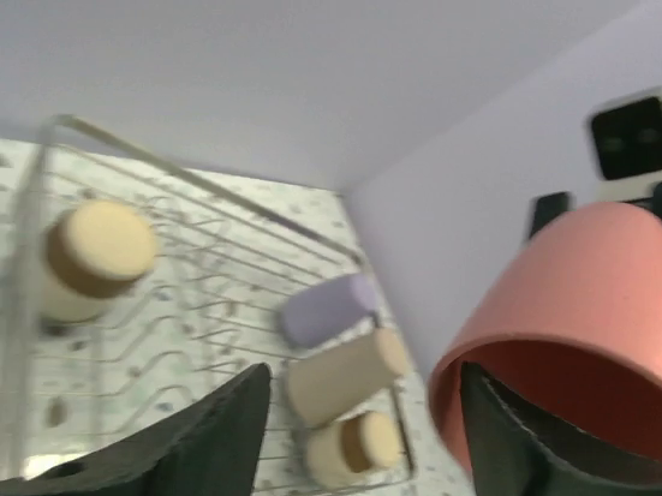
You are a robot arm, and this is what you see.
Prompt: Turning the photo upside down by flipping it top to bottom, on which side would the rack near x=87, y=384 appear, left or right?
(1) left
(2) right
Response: 1

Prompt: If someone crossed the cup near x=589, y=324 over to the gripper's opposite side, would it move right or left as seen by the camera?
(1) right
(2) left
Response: 2

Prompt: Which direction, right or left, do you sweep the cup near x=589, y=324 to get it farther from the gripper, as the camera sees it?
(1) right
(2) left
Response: 1

